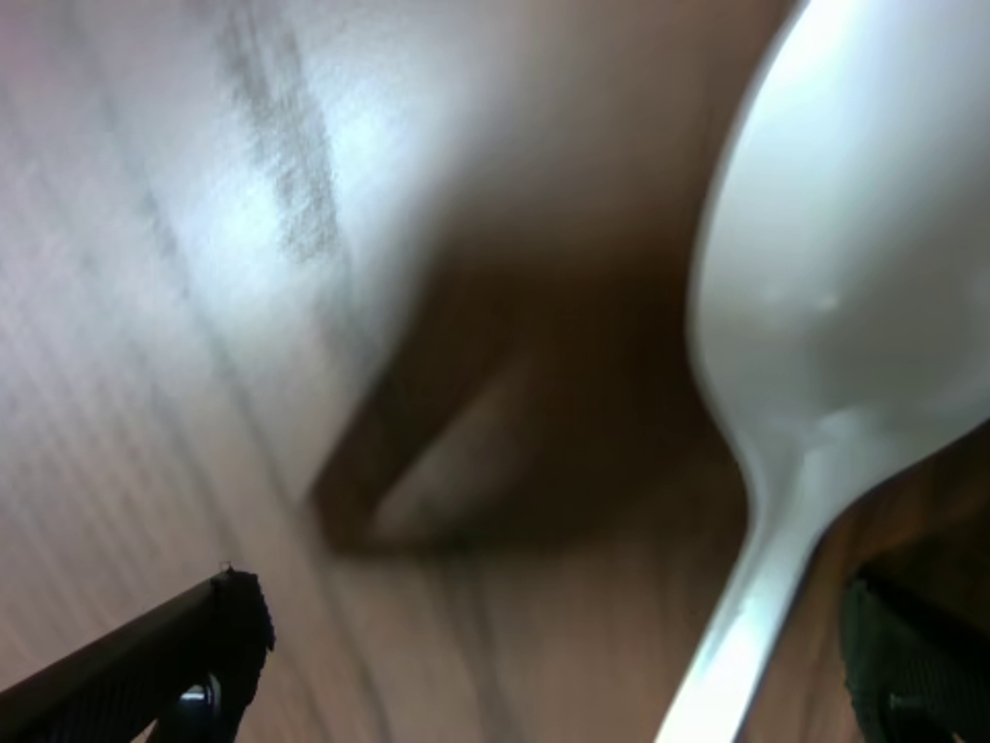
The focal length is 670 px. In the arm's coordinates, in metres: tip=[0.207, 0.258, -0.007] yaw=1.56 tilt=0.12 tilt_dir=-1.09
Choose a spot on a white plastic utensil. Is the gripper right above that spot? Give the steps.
White plastic utensil: pixel (927, 172)
Spot straight below the gripper: (543, 570)
Offset right in the image ~ 0.036 m
Offset up in the image ~ 0.062 m
Image right, in the arm's axes = (cos(yaw), sin(yaw)) = (cos(1.56), sin(1.56)) = (0.011, 1.000)
Image up, in the arm's axes = (-sin(yaw), cos(yaw)) = (-1.000, 0.011)
Move = offset right * image right + offset up * image up = 0.036 * (0.011, 1.000) + 0.062 * (-1.000, 0.011) = (-0.062, 0.037) m
Goal = tip + move = (0.207, 0.258) + (-0.062, 0.037) = (0.145, 0.295) m
Length of the move = sqrt((-0.062)**2 + 0.037**2) = 0.072 m
Lined up (within 0.02 m)? 0.072 >= 0.02, so no
